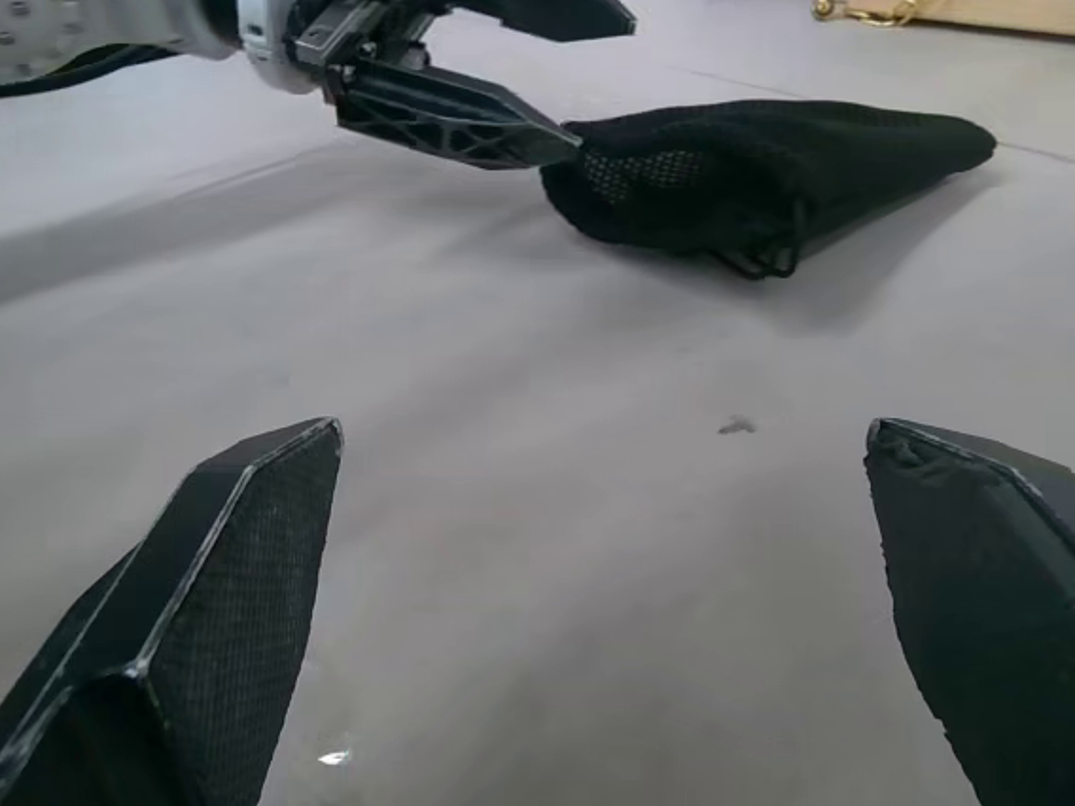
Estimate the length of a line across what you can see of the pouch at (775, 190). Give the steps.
Physical size ≈ 12.6 cm
Edge pixels: (546, 190), (924, 190)
Apparent size = 924 - 546 = 378 px
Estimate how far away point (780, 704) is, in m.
0.110
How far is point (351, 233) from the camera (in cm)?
26.8
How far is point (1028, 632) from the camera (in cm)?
6.6
